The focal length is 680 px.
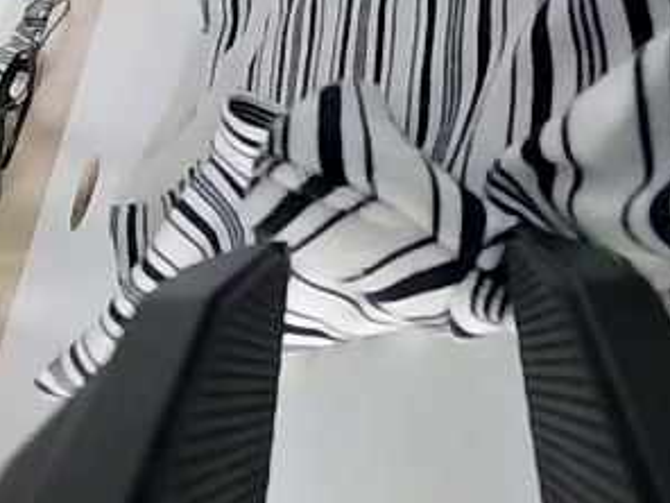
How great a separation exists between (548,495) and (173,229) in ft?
0.468

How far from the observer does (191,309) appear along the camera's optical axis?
72 millimetres

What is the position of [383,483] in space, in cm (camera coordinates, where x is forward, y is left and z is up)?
(13.7, -1.0, -4.6)

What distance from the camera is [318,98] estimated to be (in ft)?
0.329

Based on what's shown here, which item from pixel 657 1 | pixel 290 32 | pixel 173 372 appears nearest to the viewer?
pixel 173 372

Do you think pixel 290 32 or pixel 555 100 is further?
pixel 290 32

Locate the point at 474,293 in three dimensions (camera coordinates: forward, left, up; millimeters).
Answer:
(105, -21, -6)

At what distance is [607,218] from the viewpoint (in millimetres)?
92

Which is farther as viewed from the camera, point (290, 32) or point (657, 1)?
point (290, 32)

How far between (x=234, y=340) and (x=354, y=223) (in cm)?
3.2

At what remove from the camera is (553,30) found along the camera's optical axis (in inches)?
4.55

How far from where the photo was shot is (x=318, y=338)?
0.158m

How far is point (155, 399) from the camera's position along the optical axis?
0.206ft

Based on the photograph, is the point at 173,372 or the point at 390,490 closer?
the point at 173,372

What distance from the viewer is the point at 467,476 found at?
119 mm

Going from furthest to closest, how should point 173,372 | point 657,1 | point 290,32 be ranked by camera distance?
point 290,32 > point 657,1 > point 173,372

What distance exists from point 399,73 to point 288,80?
0.055 m

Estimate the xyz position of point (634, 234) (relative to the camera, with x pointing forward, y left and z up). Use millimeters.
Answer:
(90, -40, 2)

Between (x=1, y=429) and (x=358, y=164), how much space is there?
1.432 ft

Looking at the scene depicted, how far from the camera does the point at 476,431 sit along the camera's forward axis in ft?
0.394

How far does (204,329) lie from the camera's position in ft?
0.227

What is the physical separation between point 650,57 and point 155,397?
0.243 feet

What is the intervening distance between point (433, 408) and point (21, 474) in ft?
0.278
